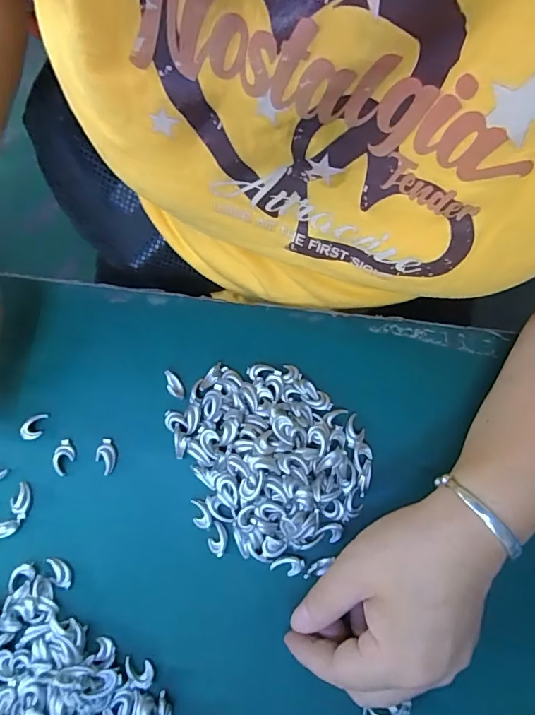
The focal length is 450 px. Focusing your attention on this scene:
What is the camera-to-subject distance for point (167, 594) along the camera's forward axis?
0.268m

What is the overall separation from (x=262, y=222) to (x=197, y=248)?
0.103 meters

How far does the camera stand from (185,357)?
0.980 feet

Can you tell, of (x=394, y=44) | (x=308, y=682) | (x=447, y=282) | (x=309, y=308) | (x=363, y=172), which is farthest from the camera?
(x=309, y=308)

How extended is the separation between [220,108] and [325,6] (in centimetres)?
5.6

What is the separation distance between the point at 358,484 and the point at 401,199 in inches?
6.42

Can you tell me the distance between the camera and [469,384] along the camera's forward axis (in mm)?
277

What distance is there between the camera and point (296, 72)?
0.522 feet

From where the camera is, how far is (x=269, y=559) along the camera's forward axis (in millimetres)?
261

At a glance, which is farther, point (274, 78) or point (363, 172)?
point (363, 172)

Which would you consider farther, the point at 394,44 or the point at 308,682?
the point at 308,682

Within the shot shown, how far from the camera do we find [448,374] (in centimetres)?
28.3

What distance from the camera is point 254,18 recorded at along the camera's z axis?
0.155m

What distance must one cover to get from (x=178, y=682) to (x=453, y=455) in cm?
20.6

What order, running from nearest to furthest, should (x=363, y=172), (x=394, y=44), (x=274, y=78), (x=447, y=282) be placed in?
1. (x=394, y=44)
2. (x=274, y=78)
3. (x=363, y=172)
4. (x=447, y=282)

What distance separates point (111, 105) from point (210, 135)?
41 millimetres

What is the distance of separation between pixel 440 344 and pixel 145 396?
19.5 cm

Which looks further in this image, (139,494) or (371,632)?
(139,494)

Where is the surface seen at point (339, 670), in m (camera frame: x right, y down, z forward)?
(0.035, 0.149, 0.207)

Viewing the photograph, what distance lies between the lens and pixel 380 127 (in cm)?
17.0

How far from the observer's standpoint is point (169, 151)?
202 millimetres

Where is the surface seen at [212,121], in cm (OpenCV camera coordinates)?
(-2.2, -9.7, 19.1)

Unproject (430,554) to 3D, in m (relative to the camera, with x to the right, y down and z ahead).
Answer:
(0.076, 0.091, 0.199)
